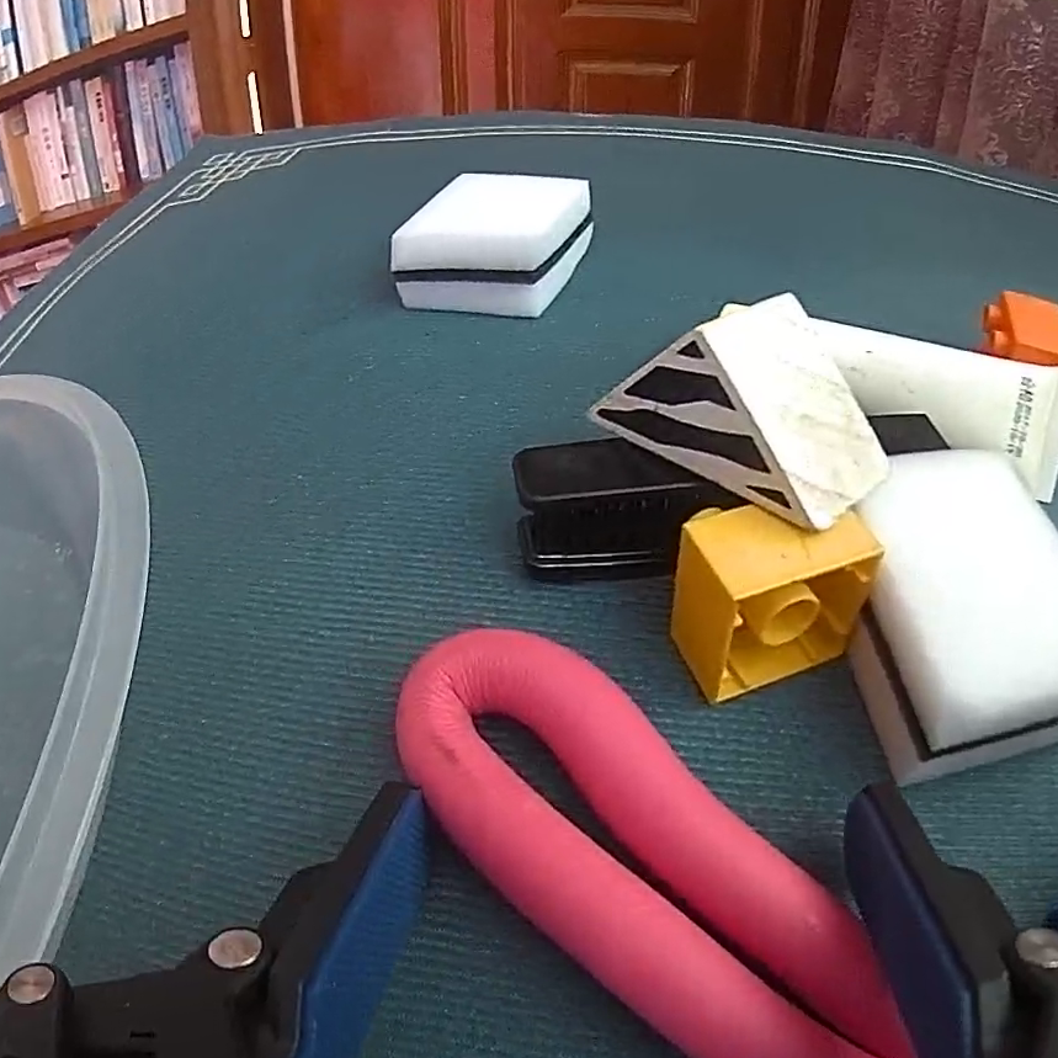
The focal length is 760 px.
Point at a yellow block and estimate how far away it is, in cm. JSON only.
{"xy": [770, 599], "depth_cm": 13.0}
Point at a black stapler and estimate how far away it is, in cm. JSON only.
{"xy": [616, 506], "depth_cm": 14.2}
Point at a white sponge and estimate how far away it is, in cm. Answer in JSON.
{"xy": [992, 611], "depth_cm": 12.3}
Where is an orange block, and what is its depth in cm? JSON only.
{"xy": [1029, 334], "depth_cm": 17.9}
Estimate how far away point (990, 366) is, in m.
0.177
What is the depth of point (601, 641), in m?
0.149
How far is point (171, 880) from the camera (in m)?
0.110
